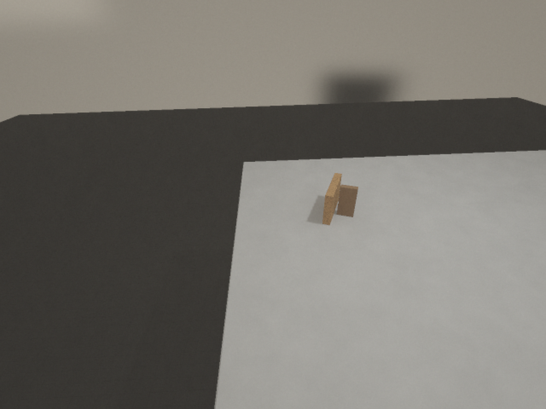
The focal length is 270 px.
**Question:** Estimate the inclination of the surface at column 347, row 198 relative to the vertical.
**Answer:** 0 deg

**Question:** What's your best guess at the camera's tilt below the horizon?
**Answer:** 34 deg

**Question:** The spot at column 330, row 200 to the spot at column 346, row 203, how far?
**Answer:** 6 centimeters

